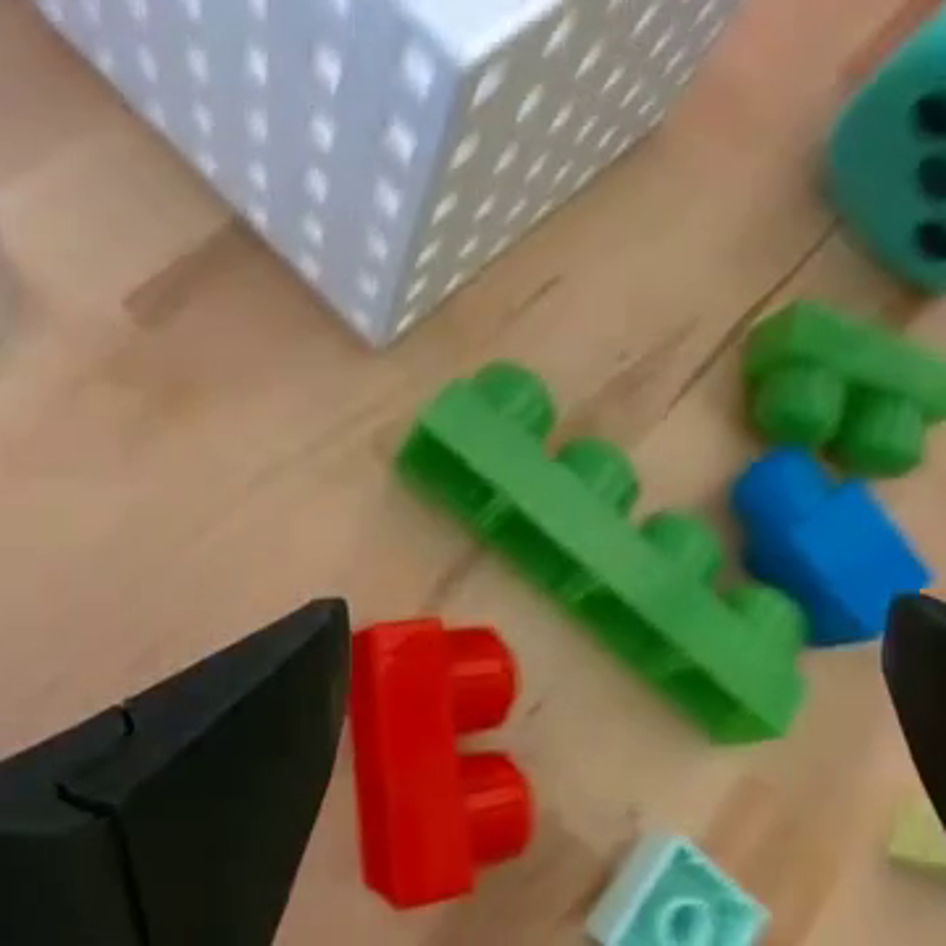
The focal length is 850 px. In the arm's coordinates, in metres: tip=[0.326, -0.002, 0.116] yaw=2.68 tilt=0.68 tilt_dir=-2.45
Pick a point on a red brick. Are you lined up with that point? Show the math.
Red brick: pixel (437, 758)
Where the gripper would land if lowered vertically: (460, 668)
Gap right in the picture ≈ -0.005 m
Gap up in the picture ≈ -0.021 m
Picture right, in the arm's axes = (cos(yaw), sin(yaw)) = (cos(2.68), sin(2.68)) = (-0.895, 0.445)
Picture up, in the arm's axes = (-sin(yaw), cos(yaw)) = (-0.445, -0.895)
Move = gap right × picture right + gap up × picture up = -0.005 × (-0.895, 0.445) + (-0.021) × (-0.445, -0.895) = (0.014, 0.017) m
Goal = tip + move = (0.326, -0.002) + (0.014, 0.017) = (0.340, 0.015) m
Length of the move = √(0.014² + 0.017²) = 0.022 m
Lined up (within 0.02 m)? 0.022 ≥ 0.02, so no
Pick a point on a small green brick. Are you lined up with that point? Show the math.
Small green brick: pixel (852, 387)
Where the gripper would land if lowered vertically: (460, 668)
Gap right in the picture ≈ 0.126 m
Gap up in the picture ≈ 0.088 m
Picture right, in the arm's axes = (cos(yaw), sin(yaw)) = (cos(2.68), sin(2.68)) = (-0.895, 0.445)
Picture up, in the arm's axes = (-sin(yaw), cos(yaw)) = (-0.445, -0.895)
Move = gap right × picture right + gap up × picture up = 0.126 × (-0.895, 0.445) + 0.088 × (-0.445, -0.895) = (-0.152, -0.023) m
Goal = tip + move = (0.326, -0.002) + (-0.152, -0.023) = (0.174, -0.025) m
Length of the move = √((-0.152)² + (-0.023)²) = 0.154 m
Lined up (within 0.02 m)? 0.154 ≥ 0.02, so no
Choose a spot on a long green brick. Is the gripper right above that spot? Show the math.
Long green brick: pixel (605, 558)
Where the gripper would land if lowered vertically: (460, 668)
Gap right in the picture ≈ 0.038 m
Gap up in the picture ≈ 0.028 m
Picture right, in the arm's axes = (cos(yaw), sin(yaw)) = (cos(2.68), sin(2.68)) = (-0.895, 0.445)
Picture up, in the arm's axes = (-sin(yaw), cos(yaw)) = (-0.445, -0.895)
Move = gap right × picture right + gap up × picture up = 0.038 × (-0.895, 0.445) + 0.028 × (-0.445, -0.895) = (-0.046, -0.008) m
Goal = tip + move = (0.326, -0.002) + (-0.046, -0.008) = (0.280, -0.010) m
Length of the move = √((-0.046)² + (-0.008)²) = 0.047 m
Lined up (within 0.02 m)? 0.047 ≥ 0.02, so no
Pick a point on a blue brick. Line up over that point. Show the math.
Blue brick: pixel (821, 537)
Where the gripper would land if lowered vertically: (460, 668)
Gap right in the picture ≈ 0.104 m
Gap up in the picture ≈ 0.037 m
Picture right, in the arm's axes = (cos(yaw), sin(yaw)) = (cos(2.68), sin(2.68)) = (-0.895, 0.445)
Picture up, in the arm's axes = (-sin(yaw), cos(yaw)) = (-0.445, -0.895)
Move = gap right × picture right + gap up × picture up = 0.104 × (-0.895, 0.445) + 0.037 × (-0.445, -0.895) = (-0.110, 0.013) m
Goal = tip + move = (0.326, -0.002) + (-0.110, 0.013) = (0.216, 0.011) m
Length of the move = √((-0.110)² + 0.013²) = 0.111 m
Lined up to begin with (within 0.02 m)? 0.111 ≥ 0.02, so no
